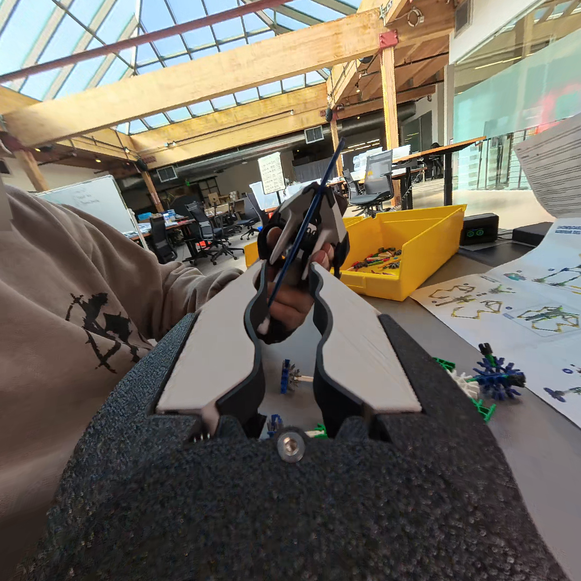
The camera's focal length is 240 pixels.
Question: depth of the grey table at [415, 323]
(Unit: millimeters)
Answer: 352 millimeters.

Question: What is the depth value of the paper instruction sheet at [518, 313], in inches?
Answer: Approximately 12.4 inches.

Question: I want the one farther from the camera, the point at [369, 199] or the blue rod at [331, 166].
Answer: The point at [369, 199].

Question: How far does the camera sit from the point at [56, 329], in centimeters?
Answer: Depth: 23.5 centimeters.

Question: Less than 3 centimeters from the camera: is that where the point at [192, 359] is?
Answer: no

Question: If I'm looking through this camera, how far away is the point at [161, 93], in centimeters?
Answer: 446.4 centimeters or so.

